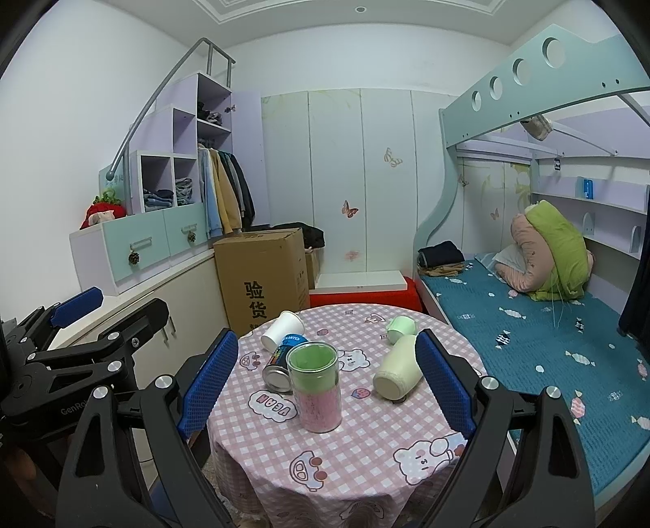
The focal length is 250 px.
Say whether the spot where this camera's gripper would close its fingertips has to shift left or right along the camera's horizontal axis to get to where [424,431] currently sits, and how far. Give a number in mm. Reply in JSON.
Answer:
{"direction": "right", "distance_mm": 148}

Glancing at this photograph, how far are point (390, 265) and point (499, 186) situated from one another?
1178mm

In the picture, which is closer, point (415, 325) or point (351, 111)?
point (415, 325)

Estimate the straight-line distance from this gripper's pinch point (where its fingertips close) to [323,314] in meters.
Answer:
0.581

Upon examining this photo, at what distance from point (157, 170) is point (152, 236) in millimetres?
414

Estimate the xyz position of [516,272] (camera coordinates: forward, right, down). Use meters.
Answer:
(1.269, 1.240, 0.051)

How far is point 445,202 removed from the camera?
5.675ft

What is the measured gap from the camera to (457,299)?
4.184ft

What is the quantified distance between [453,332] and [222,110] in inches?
83.02

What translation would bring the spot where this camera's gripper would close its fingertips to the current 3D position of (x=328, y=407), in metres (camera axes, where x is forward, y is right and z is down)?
(0.174, 0.004, 0.160)

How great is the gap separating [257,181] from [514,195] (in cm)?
213.4

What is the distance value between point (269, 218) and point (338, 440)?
176.3cm

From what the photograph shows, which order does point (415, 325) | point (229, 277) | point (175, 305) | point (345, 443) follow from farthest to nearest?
point (229, 277)
point (175, 305)
point (415, 325)
point (345, 443)

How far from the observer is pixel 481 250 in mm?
1809

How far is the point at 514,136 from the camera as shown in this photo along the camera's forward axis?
146.4 centimetres

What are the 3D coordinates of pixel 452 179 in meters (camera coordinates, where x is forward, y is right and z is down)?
(1.670, 0.983, -0.650)

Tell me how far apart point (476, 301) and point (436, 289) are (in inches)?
10.98

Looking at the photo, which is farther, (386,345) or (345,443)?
(386,345)

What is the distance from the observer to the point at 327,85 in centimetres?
160.1

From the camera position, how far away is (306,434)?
1.037 feet

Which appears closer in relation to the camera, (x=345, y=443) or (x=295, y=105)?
(x=345, y=443)

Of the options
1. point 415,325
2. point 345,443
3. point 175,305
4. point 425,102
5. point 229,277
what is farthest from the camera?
point 425,102

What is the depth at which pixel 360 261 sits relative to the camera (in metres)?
1.970

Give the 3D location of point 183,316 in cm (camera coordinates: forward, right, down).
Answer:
(101.9, -65.9, 24.1)

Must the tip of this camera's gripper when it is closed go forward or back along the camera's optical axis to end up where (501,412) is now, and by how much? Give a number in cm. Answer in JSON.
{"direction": "back", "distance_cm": 7.4}

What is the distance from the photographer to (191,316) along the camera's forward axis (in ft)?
3.550

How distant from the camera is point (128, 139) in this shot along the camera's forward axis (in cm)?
75.1
